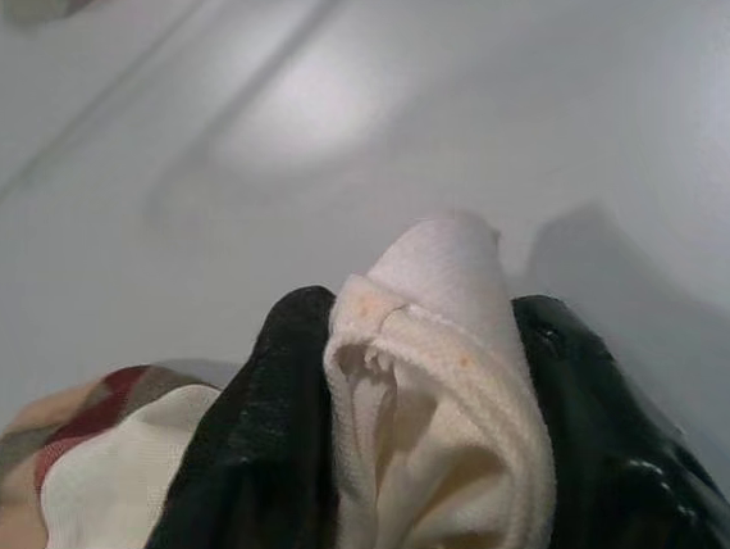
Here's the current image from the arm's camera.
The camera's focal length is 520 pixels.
Given the spot at 664,280 and the spot at 292,398, the farther one from the lens is the spot at 664,280.
From the lens, the spot at 324,208 is about 16.0 centimetres away.
From the lens, the spot at 571,141 is about 12.2 centimetres away.
Checking the spot at 122,126 against the spot at 265,53, the one with less depth is the spot at 265,53.
